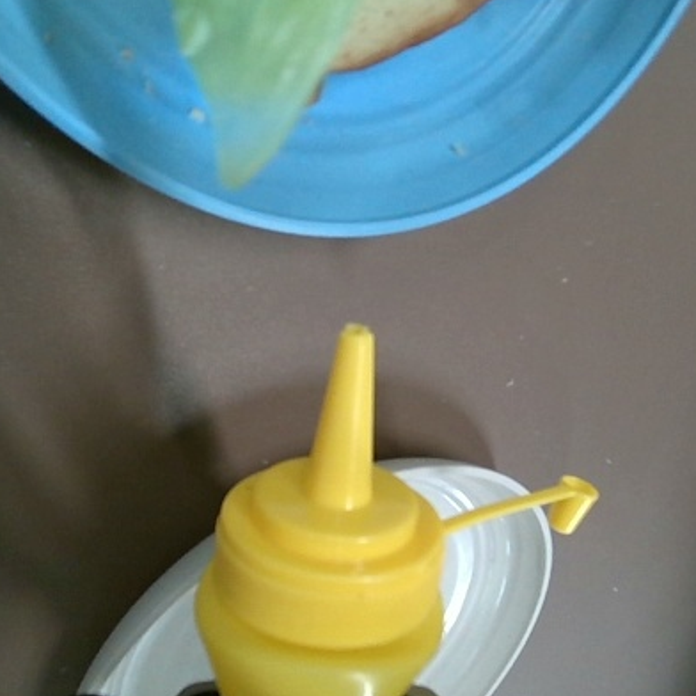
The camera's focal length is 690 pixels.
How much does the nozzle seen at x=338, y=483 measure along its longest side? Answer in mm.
It measures roughly 27 millimetres.
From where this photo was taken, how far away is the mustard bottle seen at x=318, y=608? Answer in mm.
Roughly 98 millimetres from the viewpoint.
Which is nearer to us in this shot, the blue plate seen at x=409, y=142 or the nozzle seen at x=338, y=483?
Going with the nozzle.
